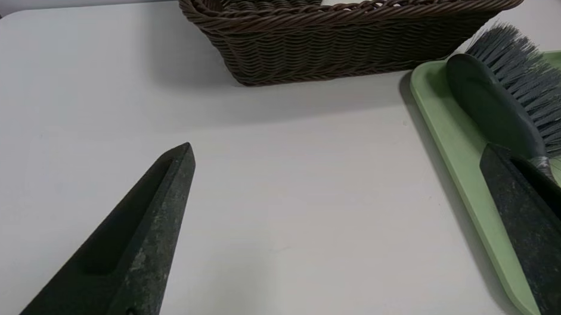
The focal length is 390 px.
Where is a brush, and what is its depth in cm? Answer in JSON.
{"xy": [522, 101], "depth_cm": 32.6}
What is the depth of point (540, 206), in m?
0.089
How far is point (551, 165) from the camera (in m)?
0.333
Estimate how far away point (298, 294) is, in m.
0.264
